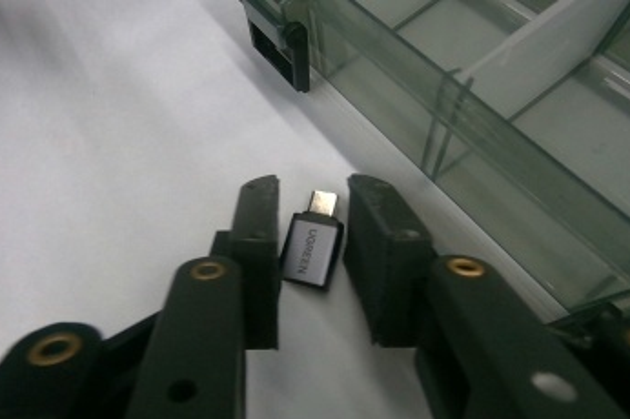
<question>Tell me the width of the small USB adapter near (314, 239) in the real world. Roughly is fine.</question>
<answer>13mm</answer>
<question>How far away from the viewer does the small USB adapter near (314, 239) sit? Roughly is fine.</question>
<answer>102mm</answer>
